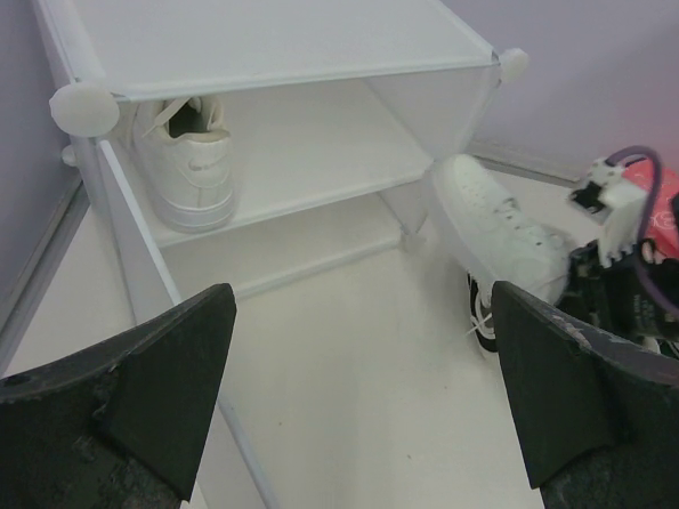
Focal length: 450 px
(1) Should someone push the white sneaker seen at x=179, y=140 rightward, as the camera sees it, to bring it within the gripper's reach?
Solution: yes
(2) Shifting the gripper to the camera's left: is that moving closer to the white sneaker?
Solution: yes
